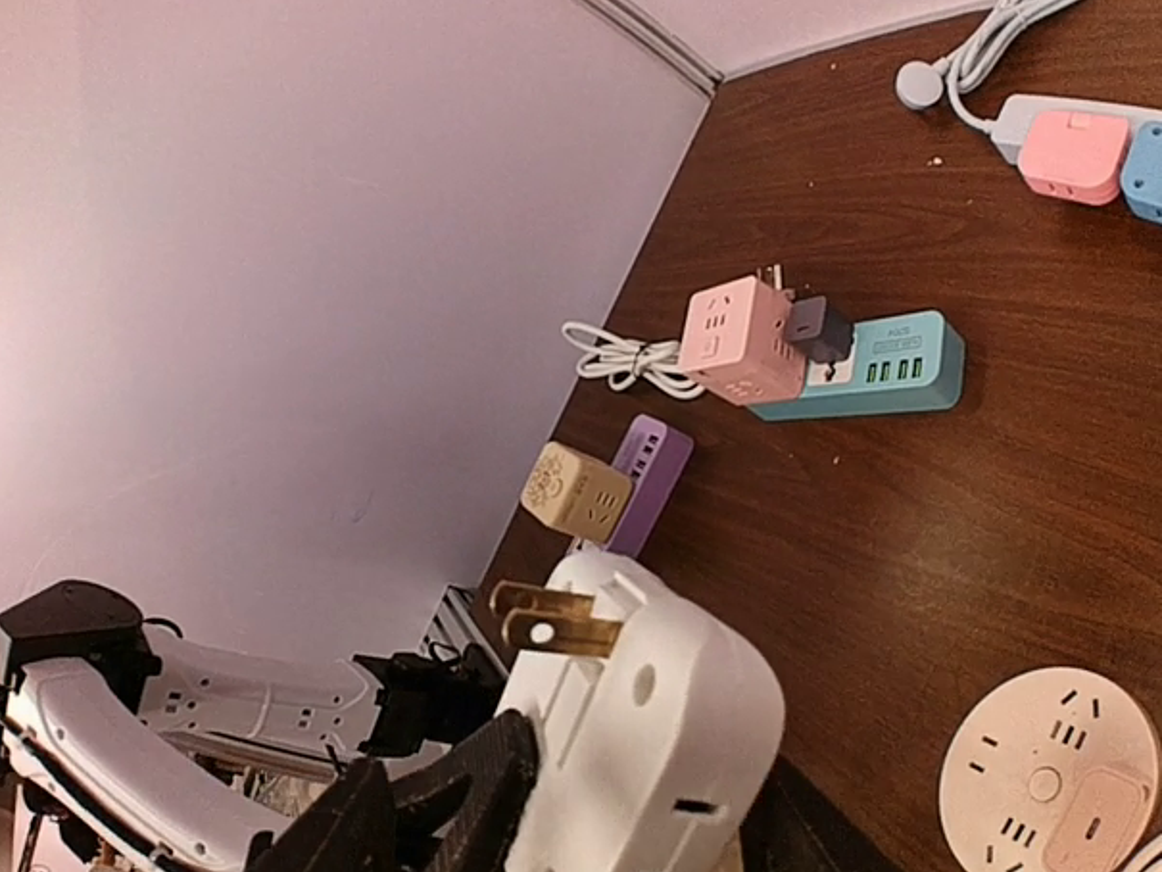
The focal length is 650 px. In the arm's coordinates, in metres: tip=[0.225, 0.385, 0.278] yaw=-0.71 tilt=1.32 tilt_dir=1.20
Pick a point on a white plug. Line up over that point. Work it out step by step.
White plug: at (653, 748)
Where the gripper would land: (1019, 798)
Gap right in the image ≈ 0.028 m (measured in the arm's xy plane; from this camera angle, the point appears left of the landing spot)
Gap up in the image ≈ -0.001 m
Image right, in the arm's axes = (cos(yaw), sin(yaw)) = (cos(-0.71), sin(-0.71)) = (0.758, -0.652)
Image up, in the arm's axes = (-sin(yaw), cos(yaw)) = (0.652, 0.758)
Move = gap right * image right + gap up * image up = 0.028 * (0.758, -0.652) + (-0.001) * (0.652, 0.758) = (0.021, -0.019) m
New position = tip + move = (0.225, 0.385) + (0.021, -0.019) = (0.246, 0.366) m
Distance to move = sqrt(0.021^2 + (-0.019)^2) = 0.028 m
Lined up before moving (within 0.02 m)? 0.028 >= 0.02, so no
